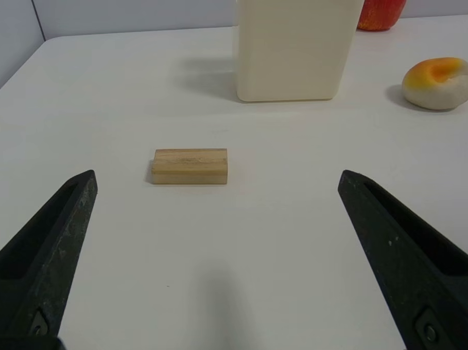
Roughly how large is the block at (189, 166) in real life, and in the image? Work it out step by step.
Physical span ~ 6.4 cm
Endpoints: (150, 166), (227, 166)
Span in the image = 227 - 150 = 77 px
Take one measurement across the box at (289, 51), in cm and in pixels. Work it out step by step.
Physical span ~ 11.1 cm
Endpoints: (235, 51), (348, 51)
Span in the image = 348 - 235 = 113 px
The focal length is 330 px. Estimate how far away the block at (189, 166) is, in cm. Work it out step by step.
Distance from the camera = focal length * physical span / span in the image = 330 * 6.4 / 77 = 27.4 cm
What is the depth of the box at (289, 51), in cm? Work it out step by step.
Distance from the camera = focal length * physical span / span in the image = 330 * 11.1 / 113 = 32.4 cm
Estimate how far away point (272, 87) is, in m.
0.356
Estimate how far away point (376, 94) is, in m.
0.375
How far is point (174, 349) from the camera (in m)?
0.179
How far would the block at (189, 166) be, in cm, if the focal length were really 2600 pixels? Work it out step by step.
Distance from the camera = focal length * physical span / span in the image = 2600 * 6.4 / 77 = 216.1 cm
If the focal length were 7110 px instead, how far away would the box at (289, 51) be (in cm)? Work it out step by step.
Distance from the camera = focal length * physical span / span in the image = 7110 * 11.1 / 113 = 698.4 cm
